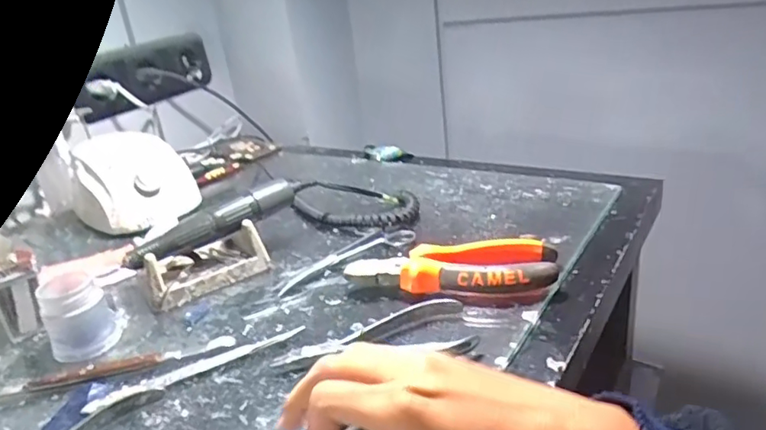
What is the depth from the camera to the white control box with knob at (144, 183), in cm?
61.5
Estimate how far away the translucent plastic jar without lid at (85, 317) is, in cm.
40.2
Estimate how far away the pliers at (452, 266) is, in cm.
42.4
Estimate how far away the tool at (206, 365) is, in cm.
36.7
